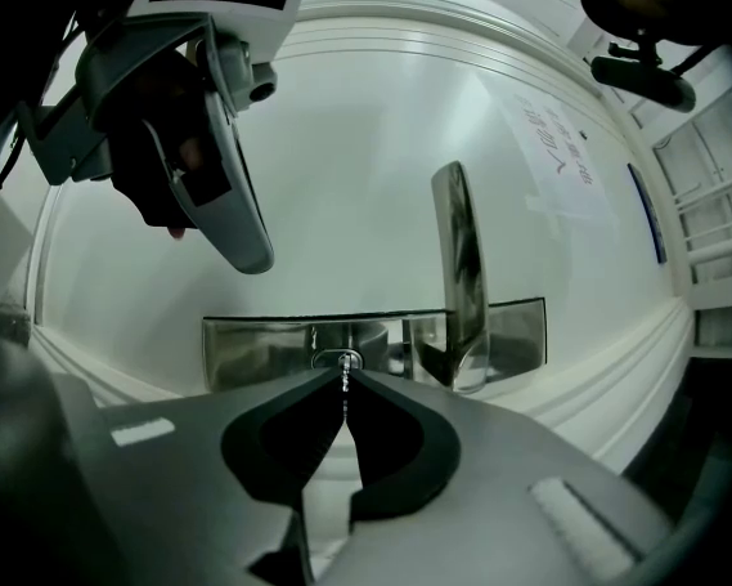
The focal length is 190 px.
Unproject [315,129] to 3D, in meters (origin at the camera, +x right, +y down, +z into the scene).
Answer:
(-0.055, -0.182, 0.169)

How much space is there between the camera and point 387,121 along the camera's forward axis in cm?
17.4

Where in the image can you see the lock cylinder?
(344,359)

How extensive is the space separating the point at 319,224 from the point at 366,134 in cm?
11.9

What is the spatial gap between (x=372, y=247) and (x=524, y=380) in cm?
19.3

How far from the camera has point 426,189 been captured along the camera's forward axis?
0.17 m

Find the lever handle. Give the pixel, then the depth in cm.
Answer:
(459, 258), 9.8 cm

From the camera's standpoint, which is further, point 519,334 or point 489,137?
point 489,137

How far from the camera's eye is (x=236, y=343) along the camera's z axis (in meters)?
0.15

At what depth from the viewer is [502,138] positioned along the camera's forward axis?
18.1 cm

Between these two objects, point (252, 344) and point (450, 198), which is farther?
point (252, 344)

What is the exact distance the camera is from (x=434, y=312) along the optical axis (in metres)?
0.16

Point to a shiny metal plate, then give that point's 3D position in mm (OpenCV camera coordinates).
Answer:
[255,349], at (-93, 50, 150)

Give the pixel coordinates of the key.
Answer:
(344, 389)

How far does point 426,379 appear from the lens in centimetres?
14.1

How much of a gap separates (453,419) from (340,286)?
122mm

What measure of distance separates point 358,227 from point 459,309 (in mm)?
111

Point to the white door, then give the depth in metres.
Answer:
(371, 129), 0.173 metres

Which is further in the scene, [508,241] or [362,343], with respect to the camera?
[508,241]

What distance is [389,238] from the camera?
0.17 metres

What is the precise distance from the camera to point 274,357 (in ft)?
0.49

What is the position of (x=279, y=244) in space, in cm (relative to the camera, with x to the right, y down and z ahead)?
(-7.7, -4.3, 16.1)
